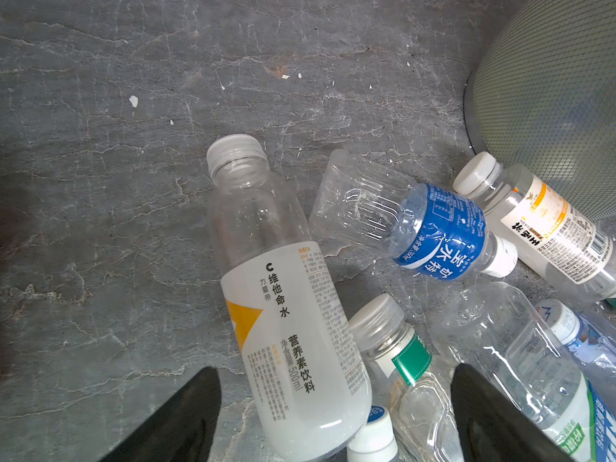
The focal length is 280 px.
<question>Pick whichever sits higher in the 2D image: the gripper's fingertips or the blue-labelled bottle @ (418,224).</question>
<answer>The blue-labelled bottle @ (418,224)</answer>
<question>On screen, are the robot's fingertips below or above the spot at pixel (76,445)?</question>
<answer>Above</answer>
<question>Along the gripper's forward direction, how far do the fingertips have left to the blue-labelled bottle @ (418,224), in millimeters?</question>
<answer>About 107 mm</answer>
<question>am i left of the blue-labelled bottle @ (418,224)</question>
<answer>Yes</answer>
